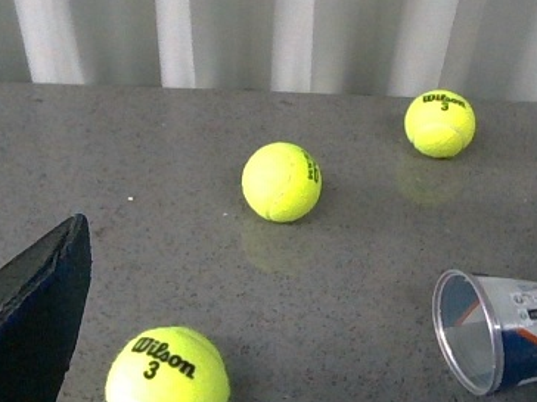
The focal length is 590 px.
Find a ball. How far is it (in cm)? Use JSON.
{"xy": [167, 390], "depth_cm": 30.6}
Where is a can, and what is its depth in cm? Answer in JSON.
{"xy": [509, 332], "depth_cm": 32.5}
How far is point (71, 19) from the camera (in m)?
0.650
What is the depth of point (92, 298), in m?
0.426
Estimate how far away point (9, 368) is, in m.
0.074
